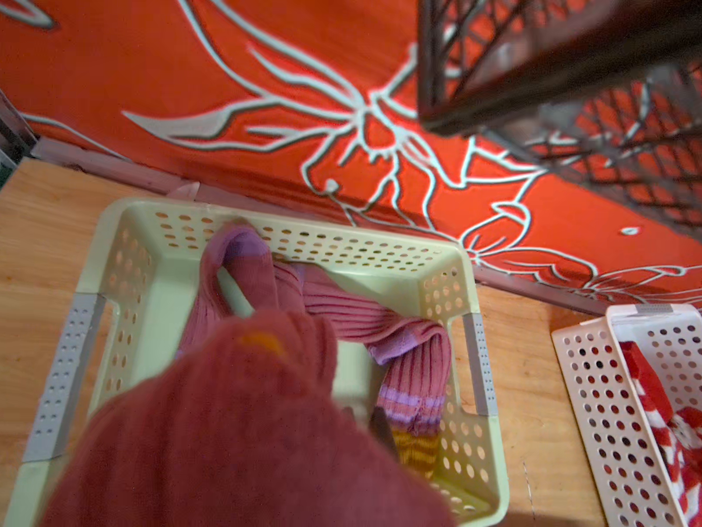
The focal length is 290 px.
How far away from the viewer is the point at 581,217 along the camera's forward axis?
30.8 centimetres

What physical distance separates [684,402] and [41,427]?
2.256ft

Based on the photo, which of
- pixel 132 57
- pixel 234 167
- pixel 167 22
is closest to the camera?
pixel 167 22

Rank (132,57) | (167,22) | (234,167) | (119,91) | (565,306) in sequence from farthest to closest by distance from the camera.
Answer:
(565,306) > (234,167) > (119,91) > (132,57) > (167,22)

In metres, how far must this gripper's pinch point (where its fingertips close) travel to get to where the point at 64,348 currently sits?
0.176

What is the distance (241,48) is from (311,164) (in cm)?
10.5

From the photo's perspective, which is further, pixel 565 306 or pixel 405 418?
pixel 565 306

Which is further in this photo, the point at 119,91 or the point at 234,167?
the point at 234,167

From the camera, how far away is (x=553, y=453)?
34.3 cm

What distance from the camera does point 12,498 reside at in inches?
5.74

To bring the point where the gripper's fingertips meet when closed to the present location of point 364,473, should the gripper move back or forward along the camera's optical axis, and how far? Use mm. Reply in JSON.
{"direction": "back", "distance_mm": 27}

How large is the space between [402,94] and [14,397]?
33.8 cm

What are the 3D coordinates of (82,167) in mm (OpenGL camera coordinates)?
(-260, 87, -294)

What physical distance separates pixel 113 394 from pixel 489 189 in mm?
346

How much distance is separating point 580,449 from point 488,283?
0.215 meters

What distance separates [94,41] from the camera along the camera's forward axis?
20.3 centimetres

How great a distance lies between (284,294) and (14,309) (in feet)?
0.649

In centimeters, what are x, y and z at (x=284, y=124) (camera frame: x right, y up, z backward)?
(-5.4, 10.8, -24.6)

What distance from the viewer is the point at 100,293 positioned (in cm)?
18.3

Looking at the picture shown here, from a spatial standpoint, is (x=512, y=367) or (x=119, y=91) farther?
(x=512, y=367)

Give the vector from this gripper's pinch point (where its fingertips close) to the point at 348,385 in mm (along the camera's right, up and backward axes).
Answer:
(-6, -62, -191)

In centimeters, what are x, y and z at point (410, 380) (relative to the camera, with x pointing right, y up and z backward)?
(5.4, -9.8, -26.8)

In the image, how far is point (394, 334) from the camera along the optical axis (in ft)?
0.935

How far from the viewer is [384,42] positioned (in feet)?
0.590

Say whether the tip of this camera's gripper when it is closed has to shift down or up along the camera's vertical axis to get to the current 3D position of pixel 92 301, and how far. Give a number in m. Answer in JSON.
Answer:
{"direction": "up", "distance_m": 0.027}

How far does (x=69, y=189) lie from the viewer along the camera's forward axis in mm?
267

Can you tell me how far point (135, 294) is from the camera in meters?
0.230
